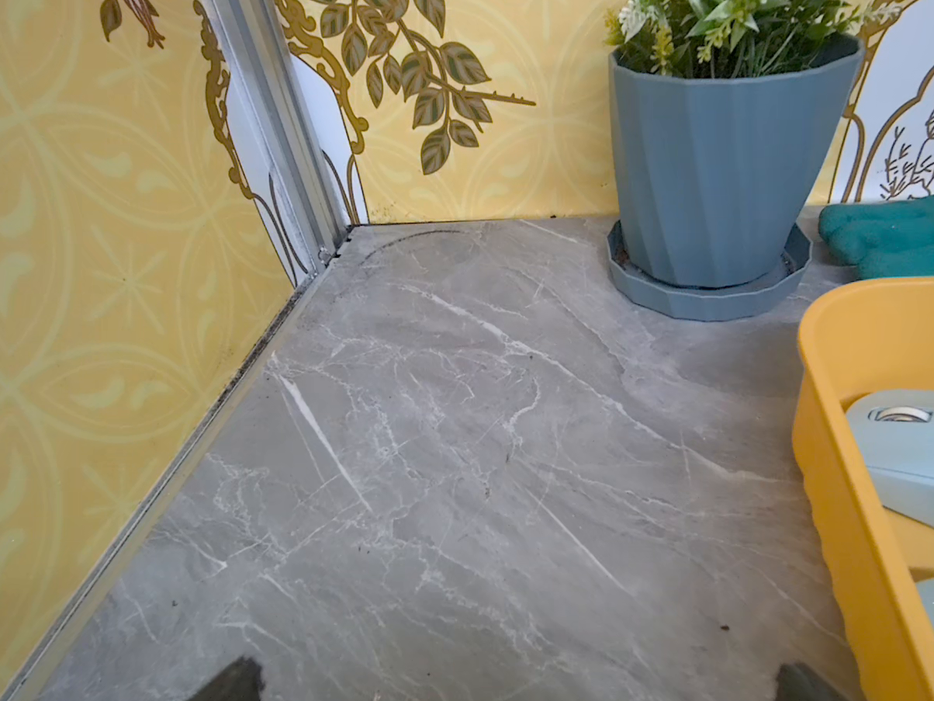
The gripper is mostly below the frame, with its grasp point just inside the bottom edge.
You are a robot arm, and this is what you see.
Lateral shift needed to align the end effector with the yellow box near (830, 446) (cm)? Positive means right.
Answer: 11.3
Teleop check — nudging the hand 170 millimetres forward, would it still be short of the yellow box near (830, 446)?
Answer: nope
